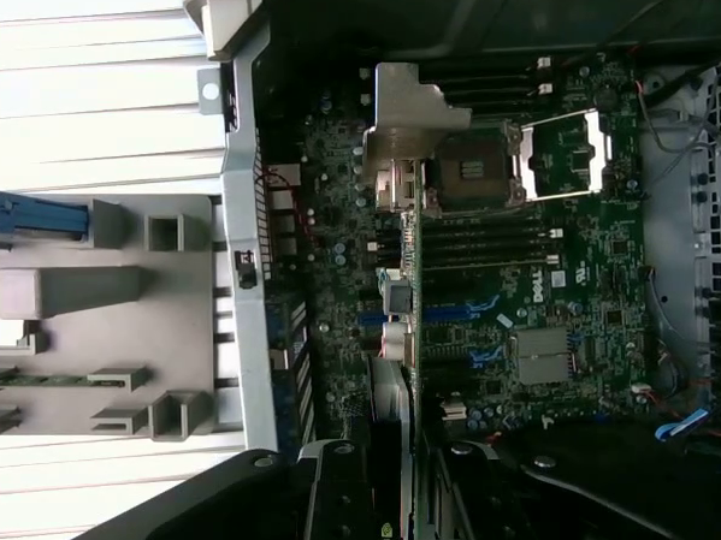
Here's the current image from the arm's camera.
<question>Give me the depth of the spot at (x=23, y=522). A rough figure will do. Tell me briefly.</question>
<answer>From the viewpoint of this photo, the spot at (x=23, y=522) is 419 mm away.</answer>
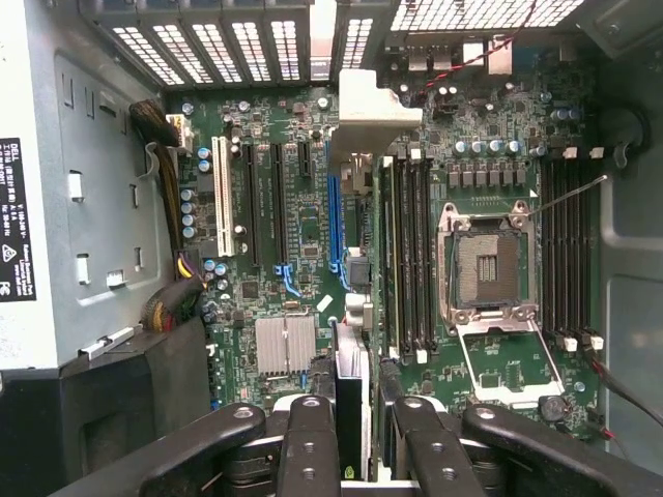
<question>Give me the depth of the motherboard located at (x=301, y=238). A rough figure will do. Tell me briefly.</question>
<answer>From the viewpoint of this photo, the motherboard located at (x=301, y=238) is 308 mm away.</answer>
